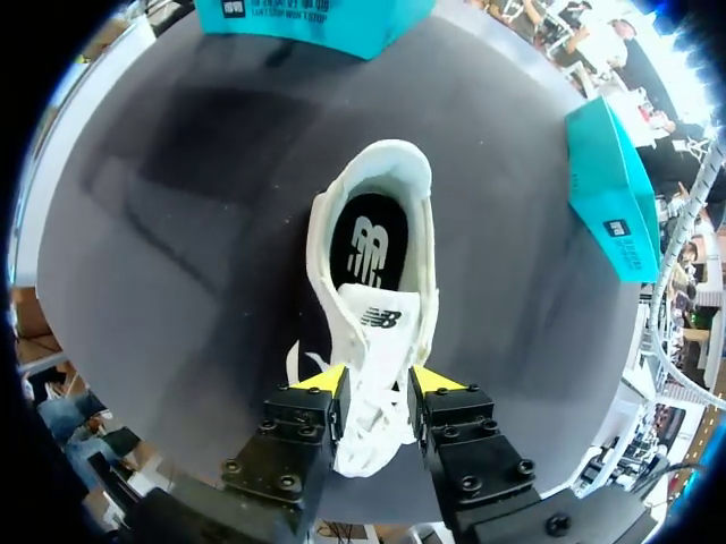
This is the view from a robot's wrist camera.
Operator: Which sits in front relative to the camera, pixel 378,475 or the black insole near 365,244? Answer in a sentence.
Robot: Out of pixel 378,475 and the black insole near 365,244, closest to the camera is the black insole near 365,244.
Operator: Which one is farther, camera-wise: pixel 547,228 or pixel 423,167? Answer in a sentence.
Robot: Depth comparison of pixel 547,228 and pixel 423,167: the farther is pixel 547,228.
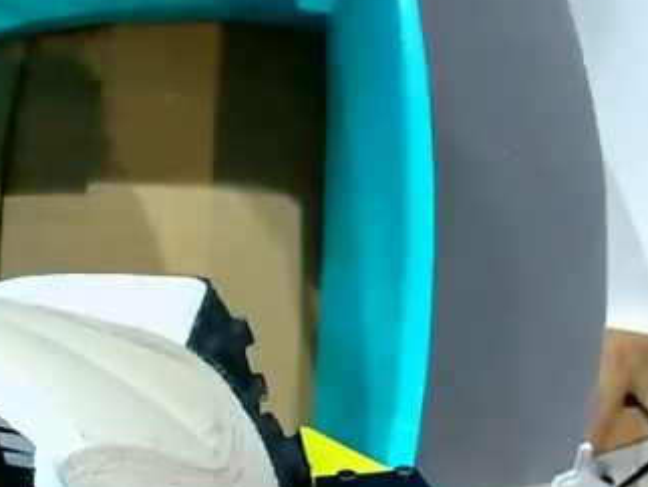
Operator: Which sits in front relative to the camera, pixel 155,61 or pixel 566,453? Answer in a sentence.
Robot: Out of pixel 155,61 and pixel 566,453, closest to the camera is pixel 155,61.
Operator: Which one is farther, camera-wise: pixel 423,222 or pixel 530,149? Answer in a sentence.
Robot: Depth comparison of pixel 423,222 and pixel 530,149: the farther is pixel 530,149.
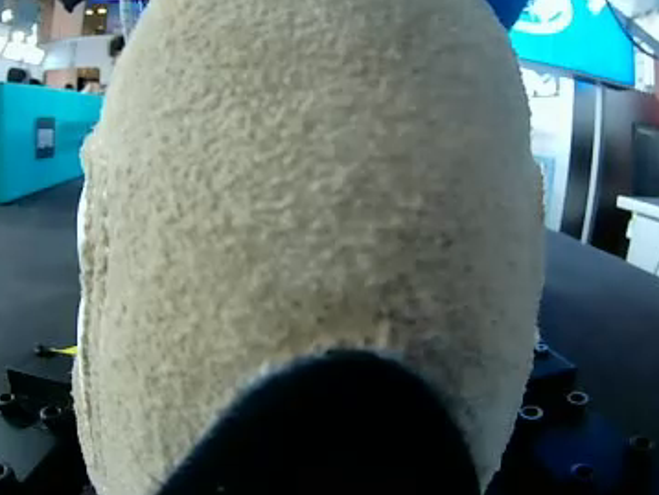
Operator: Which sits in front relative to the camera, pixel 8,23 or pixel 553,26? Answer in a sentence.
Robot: Out of pixel 8,23 and pixel 553,26, closest to the camera is pixel 553,26.
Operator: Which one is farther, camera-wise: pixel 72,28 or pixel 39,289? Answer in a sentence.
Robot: Depth comparison of pixel 72,28 and pixel 39,289: the farther is pixel 72,28.
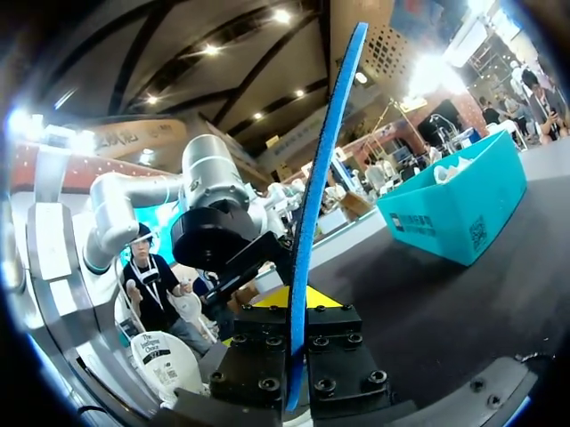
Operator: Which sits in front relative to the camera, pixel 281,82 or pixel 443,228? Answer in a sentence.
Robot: Out of pixel 281,82 and pixel 443,228, closest to the camera is pixel 443,228.
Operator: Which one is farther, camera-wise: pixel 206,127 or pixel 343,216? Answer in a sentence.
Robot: Depth comparison of pixel 206,127 and pixel 343,216: the farther is pixel 206,127.
